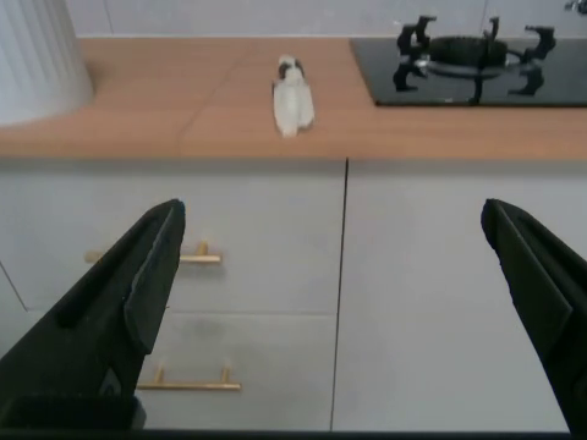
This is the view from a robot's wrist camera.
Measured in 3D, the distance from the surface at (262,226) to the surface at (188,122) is 13.3 centimetres.
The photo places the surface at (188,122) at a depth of 40.2 centimetres.
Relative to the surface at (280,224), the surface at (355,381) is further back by 19.0 centimetres.
